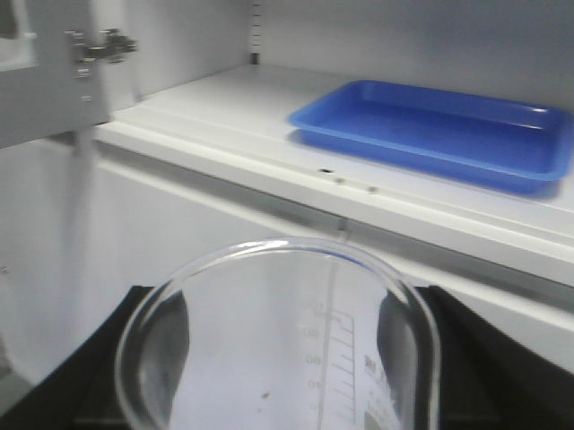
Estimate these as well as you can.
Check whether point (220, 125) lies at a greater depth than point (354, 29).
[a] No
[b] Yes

[a] No

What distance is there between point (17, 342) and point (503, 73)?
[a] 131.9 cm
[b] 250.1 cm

[a] 131.9 cm

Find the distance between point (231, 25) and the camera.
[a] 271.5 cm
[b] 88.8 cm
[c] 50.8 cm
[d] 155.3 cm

[b] 88.8 cm

